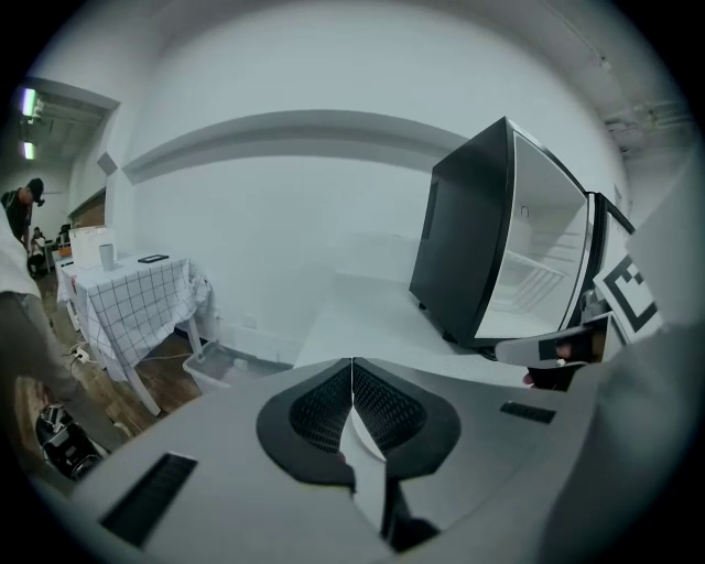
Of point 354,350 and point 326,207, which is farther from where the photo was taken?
point 326,207

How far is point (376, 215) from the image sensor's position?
75.3 cm

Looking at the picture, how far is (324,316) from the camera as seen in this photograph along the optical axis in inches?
16.01

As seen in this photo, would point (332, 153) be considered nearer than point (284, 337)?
Yes

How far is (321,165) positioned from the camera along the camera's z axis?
2.288 feet

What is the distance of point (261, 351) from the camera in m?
1.003

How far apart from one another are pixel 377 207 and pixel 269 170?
1.888 ft

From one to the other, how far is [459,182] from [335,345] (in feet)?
1.520

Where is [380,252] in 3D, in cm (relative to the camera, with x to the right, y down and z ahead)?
(15.2, -12.5, 79.7)

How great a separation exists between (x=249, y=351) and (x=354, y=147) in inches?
54.77

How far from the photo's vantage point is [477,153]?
0.250 m

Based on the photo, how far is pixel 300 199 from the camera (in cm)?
74.6

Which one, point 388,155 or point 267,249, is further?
point 267,249

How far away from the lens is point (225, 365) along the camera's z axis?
949 mm

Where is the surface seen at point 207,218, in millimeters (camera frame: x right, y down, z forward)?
(-831, -351, 773)

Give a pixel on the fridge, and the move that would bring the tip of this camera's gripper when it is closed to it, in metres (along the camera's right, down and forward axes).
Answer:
(473,242), offset (0.234, -0.123, 0.169)

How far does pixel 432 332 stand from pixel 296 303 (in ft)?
2.336

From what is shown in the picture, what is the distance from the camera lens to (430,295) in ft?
1.406
